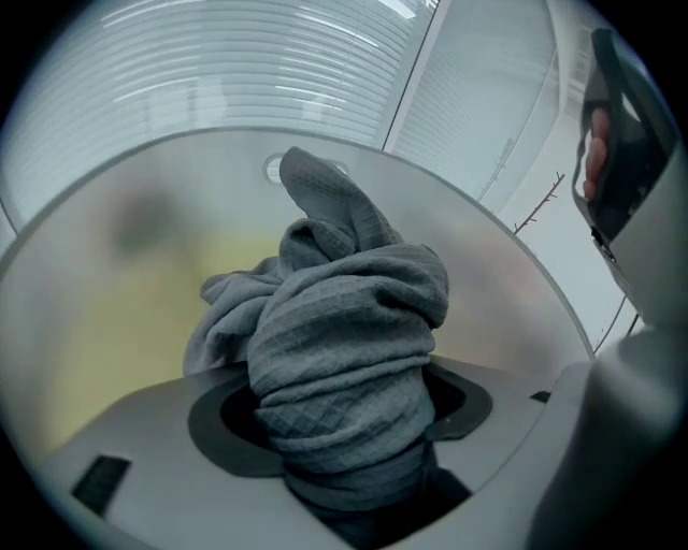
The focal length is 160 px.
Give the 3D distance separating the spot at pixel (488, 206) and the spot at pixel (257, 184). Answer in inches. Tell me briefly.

Between the spot at pixel (488, 206) and the spot at pixel (257, 184), the distance is 67.3 in.

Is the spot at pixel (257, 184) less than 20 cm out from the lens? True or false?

false

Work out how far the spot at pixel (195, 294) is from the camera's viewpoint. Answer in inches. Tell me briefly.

The spot at pixel (195, 294) is at a depth of 9.3 in.

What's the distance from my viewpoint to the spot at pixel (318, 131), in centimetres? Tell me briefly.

The camera sees the spot at pixel (318, 131) at a depth of 31.6 cm.

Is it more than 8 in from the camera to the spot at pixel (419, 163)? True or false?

true

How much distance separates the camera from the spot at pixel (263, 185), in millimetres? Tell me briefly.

The depth of the spot at pixel (263, 185) is 354 mm.

